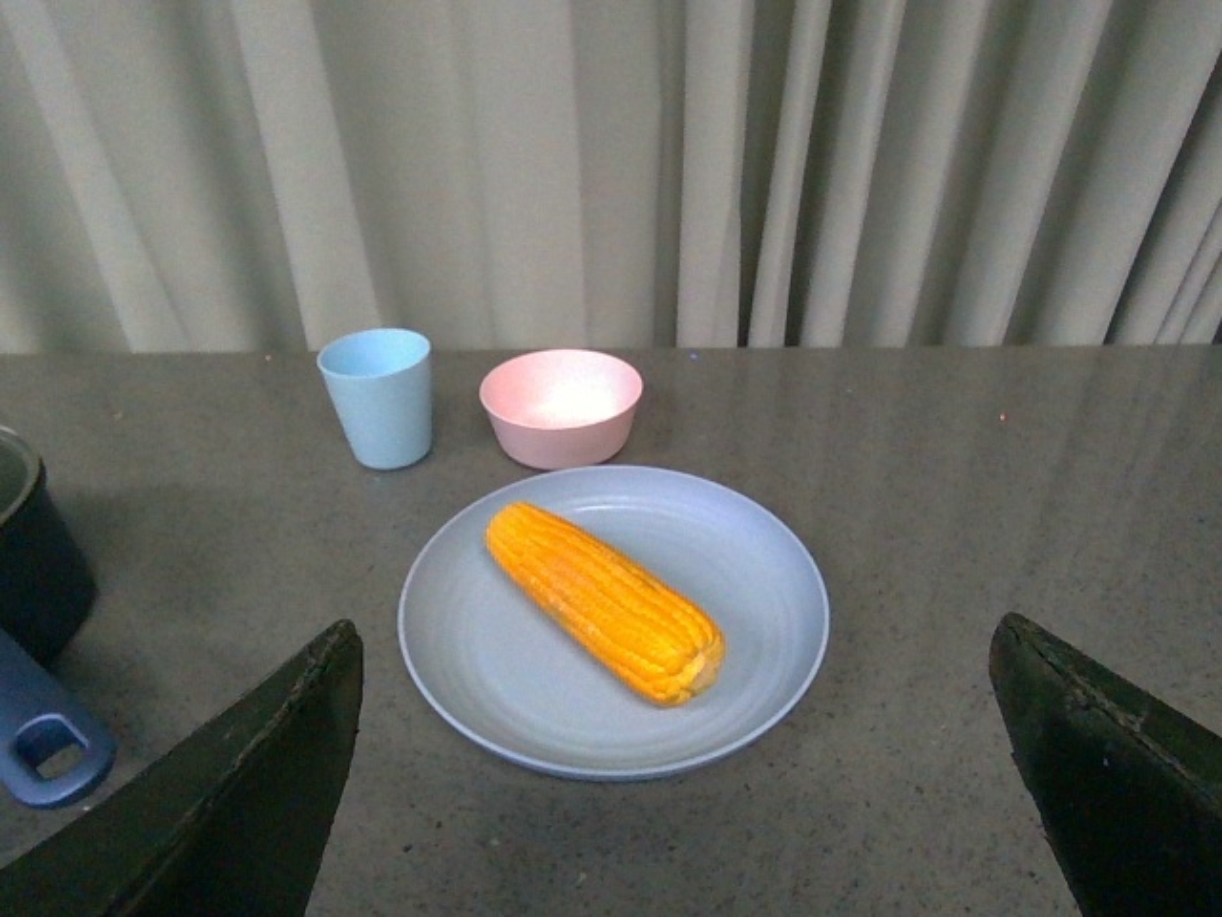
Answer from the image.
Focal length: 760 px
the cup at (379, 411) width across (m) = 0.066
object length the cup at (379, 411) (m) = 0.102
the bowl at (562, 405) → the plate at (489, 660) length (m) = 0.264
